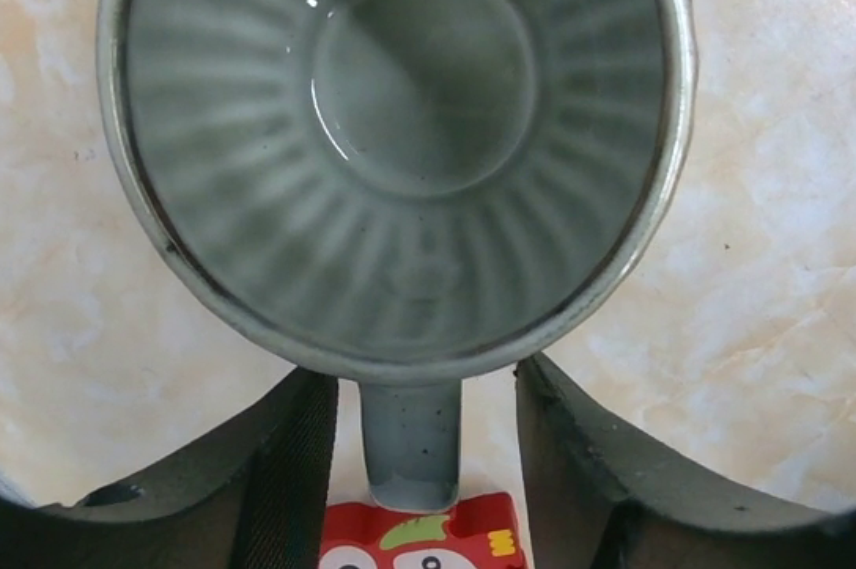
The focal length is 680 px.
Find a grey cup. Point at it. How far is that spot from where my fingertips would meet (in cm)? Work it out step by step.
Where the fingertips would meet: pixel (426, 368), depth ≈ 14.9 cm
Grey cup: pixel (398, 68), depth ≈ 15.8 cm
Ahead = object depth − fingertip depth = 15.8 − 14.9 = 0.9 cm
Right of the fingertips ≈ -0.6 cm
Down from the fingertips ≈ -6.9 cm
Total distance = √(ahead² + right² + down²) = √(0.9² + (-0.6)² + (-6.9)²) = 7.0 cm
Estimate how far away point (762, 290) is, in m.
0.187
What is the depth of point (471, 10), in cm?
15.2
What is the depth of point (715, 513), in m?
0.065
